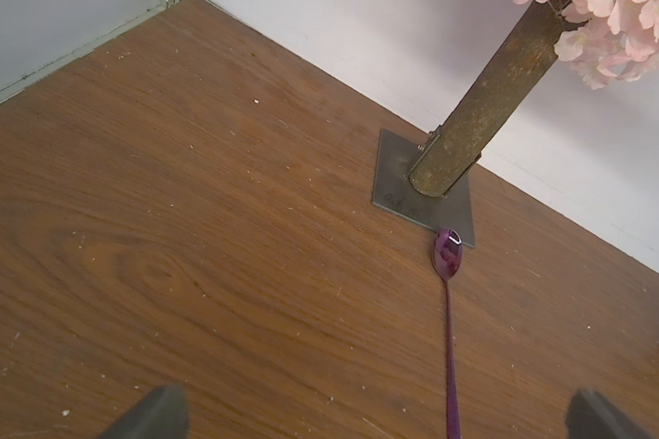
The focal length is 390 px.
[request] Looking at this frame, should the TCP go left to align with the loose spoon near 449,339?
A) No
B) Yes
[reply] A) No
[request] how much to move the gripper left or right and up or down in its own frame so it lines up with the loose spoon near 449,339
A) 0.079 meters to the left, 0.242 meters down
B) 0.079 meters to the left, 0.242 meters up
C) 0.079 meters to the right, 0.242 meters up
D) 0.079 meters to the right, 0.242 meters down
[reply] D) 0.079 meters to the right, 0.242 meters down
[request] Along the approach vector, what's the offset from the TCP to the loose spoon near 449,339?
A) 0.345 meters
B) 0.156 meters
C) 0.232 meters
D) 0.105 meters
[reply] C) 0.232 meters
